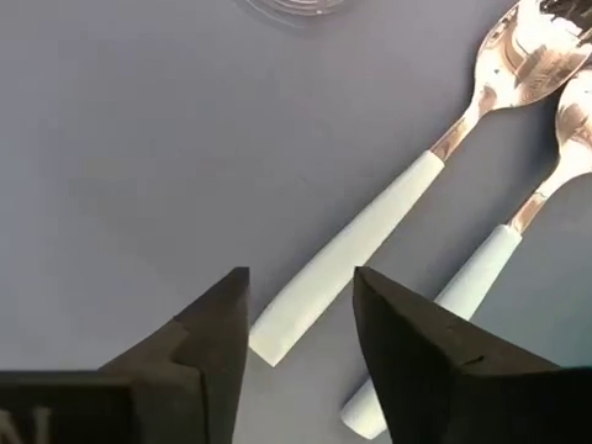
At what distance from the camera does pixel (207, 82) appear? 5.3 inches
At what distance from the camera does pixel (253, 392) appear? 5.7 inches
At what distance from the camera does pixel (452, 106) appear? 5.5 inches
